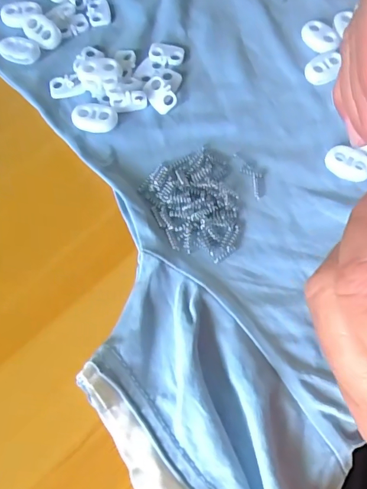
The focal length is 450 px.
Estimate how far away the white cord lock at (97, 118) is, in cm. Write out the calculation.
Opposite edges: (71, 115), (117, 121)
Real span ≈ 2.4 cm
Apparent span = √((117 − 71)² + (121 − 115)²) = 46 px
Depth = focal length × real span ÷ apparent span = 450 × 2.4 ÷ 46 = 23.5 cm
